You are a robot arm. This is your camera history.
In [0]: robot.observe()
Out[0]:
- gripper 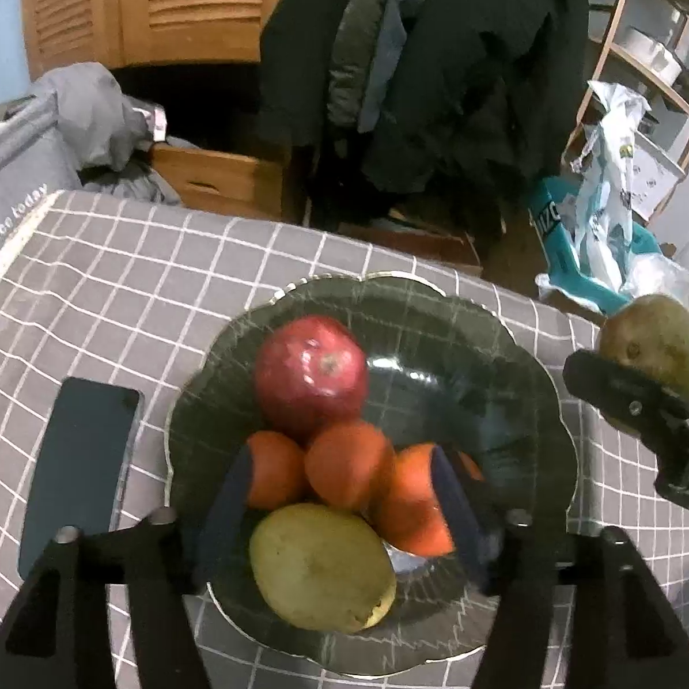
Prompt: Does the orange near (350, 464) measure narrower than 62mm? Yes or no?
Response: Yes

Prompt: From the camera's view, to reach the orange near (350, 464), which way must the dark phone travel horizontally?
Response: Right

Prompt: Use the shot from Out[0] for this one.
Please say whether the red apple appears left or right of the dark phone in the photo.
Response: Right

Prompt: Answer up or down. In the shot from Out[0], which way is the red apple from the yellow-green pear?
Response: Up

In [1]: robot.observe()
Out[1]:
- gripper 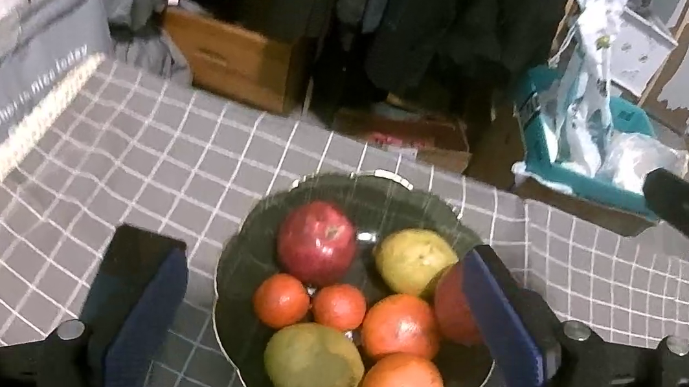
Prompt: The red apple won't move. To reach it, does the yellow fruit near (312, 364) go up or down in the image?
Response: Up

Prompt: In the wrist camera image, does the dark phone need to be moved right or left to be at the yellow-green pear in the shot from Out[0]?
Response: Right

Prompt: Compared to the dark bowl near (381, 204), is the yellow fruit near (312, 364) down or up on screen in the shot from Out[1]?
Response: Down

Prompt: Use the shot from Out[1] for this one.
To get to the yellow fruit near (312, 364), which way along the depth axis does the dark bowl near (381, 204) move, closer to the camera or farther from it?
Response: Closer

